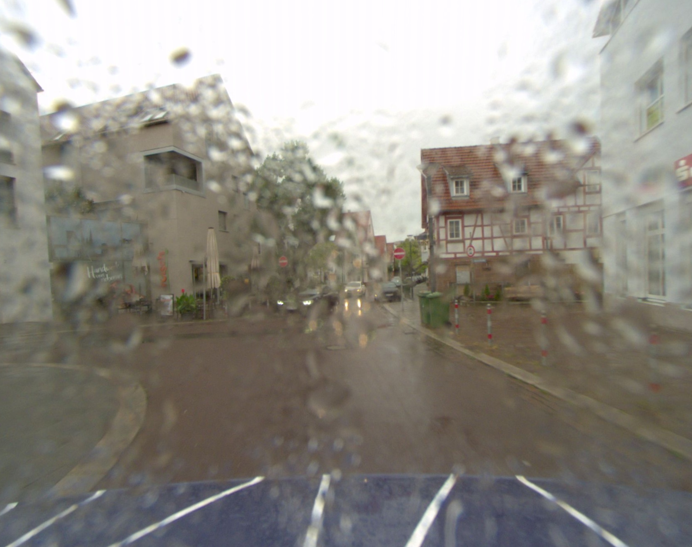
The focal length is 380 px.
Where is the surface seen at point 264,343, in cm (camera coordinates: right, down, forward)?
(-229, 193, 1018)

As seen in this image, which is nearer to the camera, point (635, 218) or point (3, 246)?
point (635, 218)

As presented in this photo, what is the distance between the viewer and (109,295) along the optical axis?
19.3m

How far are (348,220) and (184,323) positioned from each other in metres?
48.4

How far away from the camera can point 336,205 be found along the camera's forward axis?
26.4m

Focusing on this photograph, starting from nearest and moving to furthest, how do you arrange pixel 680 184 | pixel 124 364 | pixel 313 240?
pixel 124 364, pixel 680 184, pixel 313 240

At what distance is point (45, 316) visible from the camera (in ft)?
57.2

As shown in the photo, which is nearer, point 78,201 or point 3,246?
point 3,246

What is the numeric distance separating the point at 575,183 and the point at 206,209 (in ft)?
76.1

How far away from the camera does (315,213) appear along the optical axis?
24552 millimetres

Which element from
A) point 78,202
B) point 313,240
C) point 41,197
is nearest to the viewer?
point 41,197

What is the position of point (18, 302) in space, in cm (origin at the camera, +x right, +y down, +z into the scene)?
(-1496, 134, 1632)

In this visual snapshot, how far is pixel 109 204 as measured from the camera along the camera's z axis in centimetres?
2299

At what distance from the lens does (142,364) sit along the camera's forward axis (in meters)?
7.82

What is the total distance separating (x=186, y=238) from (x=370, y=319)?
44.1 ft

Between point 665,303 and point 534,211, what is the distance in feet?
46.6

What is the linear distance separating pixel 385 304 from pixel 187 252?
12.5 metres

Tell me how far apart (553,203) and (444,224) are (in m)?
7.03

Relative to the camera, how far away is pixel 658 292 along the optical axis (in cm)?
1115

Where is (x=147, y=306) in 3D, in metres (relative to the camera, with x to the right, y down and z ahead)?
(-11.52, 1.88, 21.02)

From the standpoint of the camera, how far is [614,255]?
12.9 meters

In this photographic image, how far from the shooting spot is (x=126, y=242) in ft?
69.3

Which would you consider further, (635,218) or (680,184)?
(635,218)
